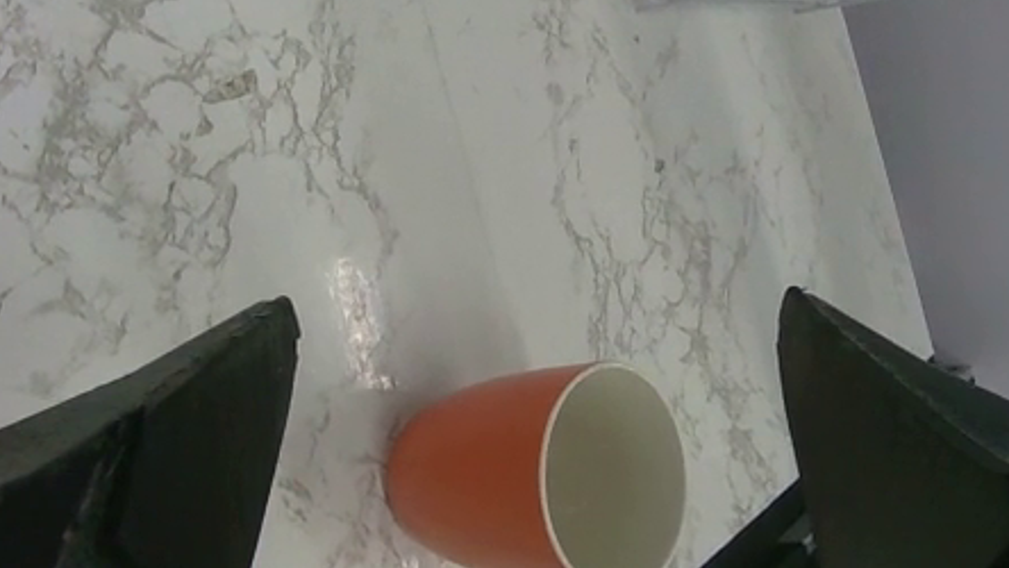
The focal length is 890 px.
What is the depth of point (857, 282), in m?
0.73
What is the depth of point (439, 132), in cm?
42.7
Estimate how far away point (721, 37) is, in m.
0.64
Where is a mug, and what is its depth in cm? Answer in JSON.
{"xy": [541, 478], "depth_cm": 29.2}
